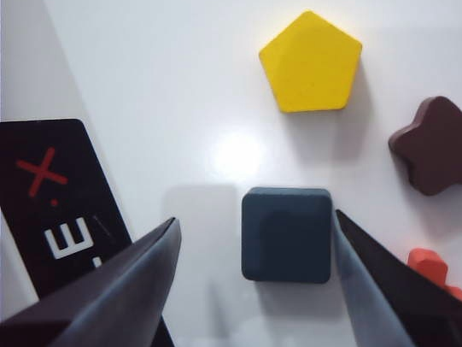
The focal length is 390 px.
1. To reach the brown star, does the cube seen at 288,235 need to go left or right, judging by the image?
Right
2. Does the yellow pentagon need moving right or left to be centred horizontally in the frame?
Left
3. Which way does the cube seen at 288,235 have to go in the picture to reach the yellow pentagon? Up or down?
Up
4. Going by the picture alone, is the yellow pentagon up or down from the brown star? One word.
Up
